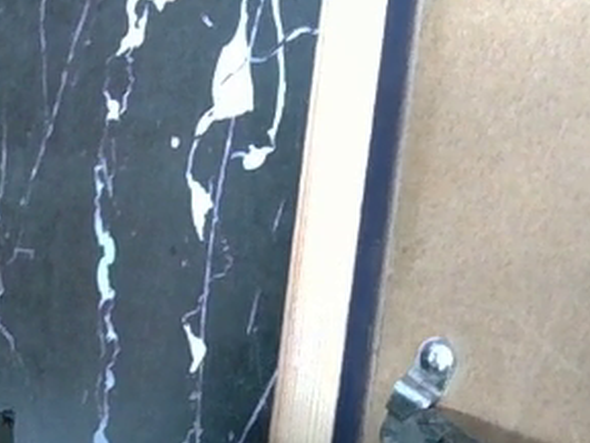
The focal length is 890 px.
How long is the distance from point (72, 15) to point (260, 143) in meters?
0.089

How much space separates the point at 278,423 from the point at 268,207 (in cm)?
5.0

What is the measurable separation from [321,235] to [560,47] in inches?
2.03

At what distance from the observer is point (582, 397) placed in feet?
0.435

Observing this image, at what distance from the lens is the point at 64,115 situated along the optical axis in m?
0.253

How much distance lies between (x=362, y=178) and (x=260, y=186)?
0.042m

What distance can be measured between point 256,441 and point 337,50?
0.084m

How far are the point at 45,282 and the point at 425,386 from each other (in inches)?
5.44

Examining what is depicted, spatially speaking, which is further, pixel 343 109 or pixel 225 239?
pixel 225 239

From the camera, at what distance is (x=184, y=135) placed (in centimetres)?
21.7

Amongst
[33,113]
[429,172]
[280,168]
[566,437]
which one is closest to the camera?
[566,437]

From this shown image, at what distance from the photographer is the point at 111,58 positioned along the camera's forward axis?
24.0 centimetres

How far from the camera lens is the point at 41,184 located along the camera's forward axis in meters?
0.258

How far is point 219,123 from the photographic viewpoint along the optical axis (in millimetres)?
208

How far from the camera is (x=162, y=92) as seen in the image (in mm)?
224

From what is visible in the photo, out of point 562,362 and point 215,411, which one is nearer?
point 562,362

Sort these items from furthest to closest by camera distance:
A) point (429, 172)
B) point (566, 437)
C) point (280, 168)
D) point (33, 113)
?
1. point (33, 113)
2. point (280, 168)
3. point (429, 172)
4. point (566, 437)

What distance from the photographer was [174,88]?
0.221 meters

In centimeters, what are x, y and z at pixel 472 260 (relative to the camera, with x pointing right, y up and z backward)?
(2.9, -0.7, -14.8)

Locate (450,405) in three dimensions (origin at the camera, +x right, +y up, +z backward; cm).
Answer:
(2.6, -3.1, -14.8)

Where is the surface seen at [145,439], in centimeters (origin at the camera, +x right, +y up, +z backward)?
(-3.8, -5.5, -21.6)

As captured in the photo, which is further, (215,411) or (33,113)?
(33,113)

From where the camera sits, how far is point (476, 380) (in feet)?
0.476
